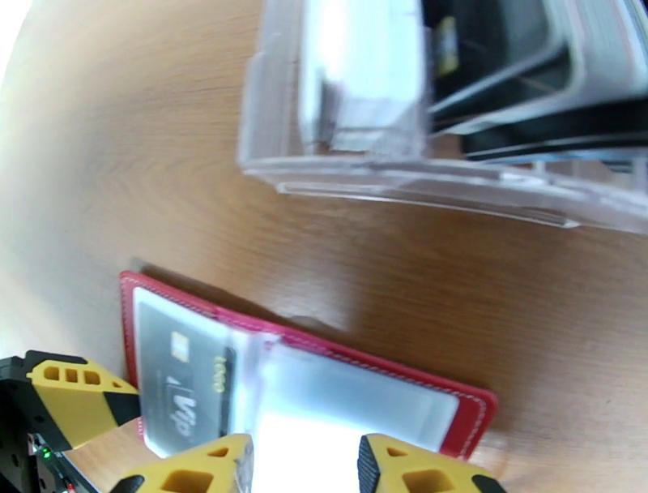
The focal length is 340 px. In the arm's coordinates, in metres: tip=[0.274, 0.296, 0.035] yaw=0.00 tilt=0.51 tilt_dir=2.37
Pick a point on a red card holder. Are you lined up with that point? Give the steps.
Red card holder: at (478, 403)
Spot straight below the gripper: (348, 406)
Gap right in the image ~ 0.043 m
Gap up in the image ~ 0.005 m
Image right, in the arm's axes = (cos(yaw), sin(yaw)) = (cos(0.00), sin(0.00)) = (1.000, 0.000)
Image up, in the arm's axes = (-sin(yaw), cos(yaw)) = (0.000, 1.000)
Move = gap right * image right + gap up * image up = 0.043 * (1.000, 0.000) + 0.005 * (0.000, 1.000) = (0.043, 0.005) m
Goal = tip + move = (0.274, 0.296) + (0.043, 0.005) = (0.317, 0.301) m
Distance to move = sqrt(0.043**2 + 0.005**2) = 0.043 m
Lined up (within 0.02 m)? 0.043 >= 0.02, so no
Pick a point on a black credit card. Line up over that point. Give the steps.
Black credit card: at (185, 357)
Spot straight below the gripper: (348, 406)
Gap right in the image ~ -0.066 m
Gap up in the image ~ 0.009 m
Image right, in the arm's axes = (cos(yaw), sin(yaw)) = (cos(0.00), sin(0.00)) = (1.000, 0.000)
Image up, in the arm's axes = (-sin(yaw), cos(yaw)) = (0.000, 1.000)
Move = gap right * image right + gap up * image up = -0.066 * (1.000, 0.000) + 0.009 * (0.000, 1.000) = (-0.066, 0.009) m
Goal = tip + move = (0.274, 0.296) + (-0.066, 0.009) = (0.208, 0.305) m
Distance to move = sqrt((-0.066)**2 + 0.009**2) = 0.067 m
Lined up before the move (within 0.02 m)? 0.067 >= 0.02, so no
